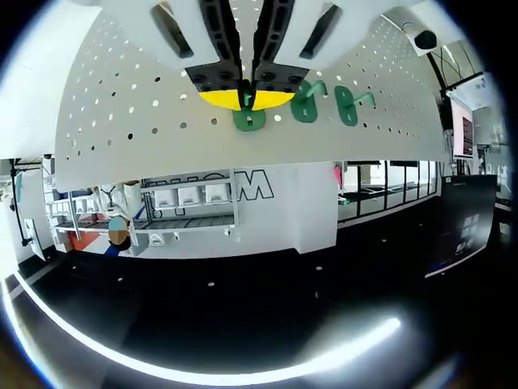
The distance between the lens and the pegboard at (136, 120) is 11.9 cm.
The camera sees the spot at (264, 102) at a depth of 9.5 cm.
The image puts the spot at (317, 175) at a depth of 251.4 cm.
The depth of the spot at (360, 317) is 136.4 cm.
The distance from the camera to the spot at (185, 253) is 265.0 cm.
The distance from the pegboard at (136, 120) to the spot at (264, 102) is 11.1 cm.
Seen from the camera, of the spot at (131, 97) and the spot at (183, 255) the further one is the spot at (183, 255).
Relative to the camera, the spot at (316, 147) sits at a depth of 13.9 cm.
